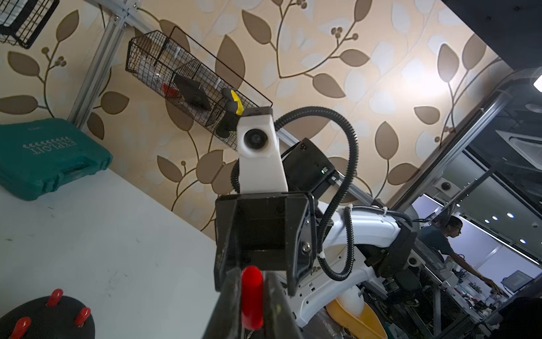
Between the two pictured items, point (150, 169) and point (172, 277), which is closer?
point (172, 277)

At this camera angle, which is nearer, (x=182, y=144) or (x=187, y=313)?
(x=187, y=313)

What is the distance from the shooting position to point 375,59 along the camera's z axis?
2.150ft

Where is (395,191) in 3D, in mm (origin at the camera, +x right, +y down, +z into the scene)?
(411, 67, 773)

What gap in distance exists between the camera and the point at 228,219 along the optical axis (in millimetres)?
192

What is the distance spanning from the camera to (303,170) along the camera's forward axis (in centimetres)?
31.5

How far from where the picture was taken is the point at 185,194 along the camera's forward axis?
767mm

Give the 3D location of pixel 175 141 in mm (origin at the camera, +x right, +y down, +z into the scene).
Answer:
(-325, -90, 717)

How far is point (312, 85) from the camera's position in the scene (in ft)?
2.198

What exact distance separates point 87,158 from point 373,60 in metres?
0.851

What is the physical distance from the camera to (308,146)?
31.8 cm

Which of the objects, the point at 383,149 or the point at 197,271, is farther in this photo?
the point at 383,149

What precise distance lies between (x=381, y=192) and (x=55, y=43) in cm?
100.0

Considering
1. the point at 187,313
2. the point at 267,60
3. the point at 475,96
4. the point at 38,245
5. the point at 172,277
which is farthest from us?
the point at 475,96

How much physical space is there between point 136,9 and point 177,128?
13.43 inches

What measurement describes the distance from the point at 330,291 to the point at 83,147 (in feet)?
2.378

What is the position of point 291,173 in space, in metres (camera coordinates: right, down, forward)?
(0.028, 0.005, 0.319)

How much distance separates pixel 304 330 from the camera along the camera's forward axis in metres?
0.692

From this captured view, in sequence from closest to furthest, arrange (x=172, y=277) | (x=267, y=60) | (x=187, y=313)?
(x=187, y=313)
(x=172, y=277)
(x=267, y=60)

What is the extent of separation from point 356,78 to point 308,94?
0.147 metres

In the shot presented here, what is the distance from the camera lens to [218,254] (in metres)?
0.166

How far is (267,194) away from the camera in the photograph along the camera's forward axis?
0.765 ft

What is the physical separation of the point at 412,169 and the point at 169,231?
784 mm
